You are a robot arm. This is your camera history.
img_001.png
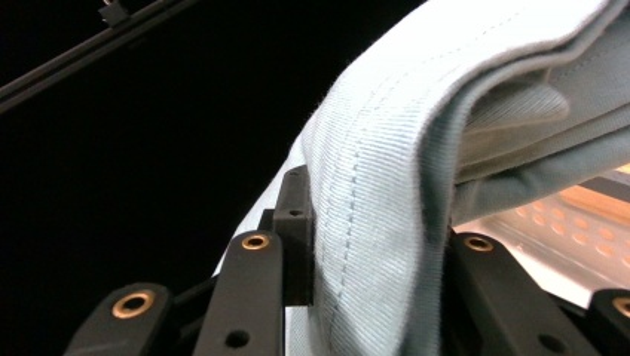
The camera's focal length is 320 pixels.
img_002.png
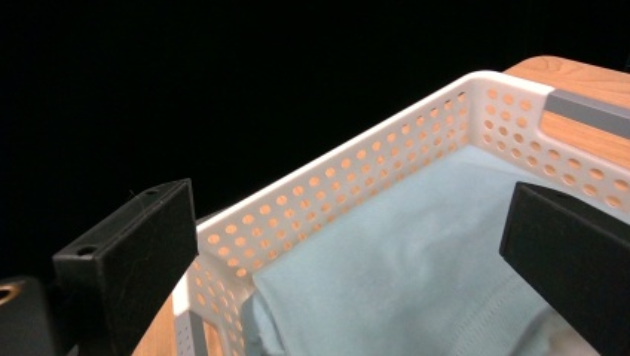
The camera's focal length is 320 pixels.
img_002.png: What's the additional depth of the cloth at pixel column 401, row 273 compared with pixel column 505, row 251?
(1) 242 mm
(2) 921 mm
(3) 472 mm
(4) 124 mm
4
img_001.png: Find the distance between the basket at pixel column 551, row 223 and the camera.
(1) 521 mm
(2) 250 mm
2
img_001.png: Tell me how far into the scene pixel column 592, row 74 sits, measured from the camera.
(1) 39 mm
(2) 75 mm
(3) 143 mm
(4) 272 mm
2
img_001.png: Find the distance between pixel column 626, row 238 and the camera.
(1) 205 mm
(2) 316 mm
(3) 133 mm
1
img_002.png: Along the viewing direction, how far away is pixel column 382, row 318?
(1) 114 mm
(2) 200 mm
2
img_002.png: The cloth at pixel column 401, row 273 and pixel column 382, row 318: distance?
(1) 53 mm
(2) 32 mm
2
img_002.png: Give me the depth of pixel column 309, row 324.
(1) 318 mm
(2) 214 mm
2
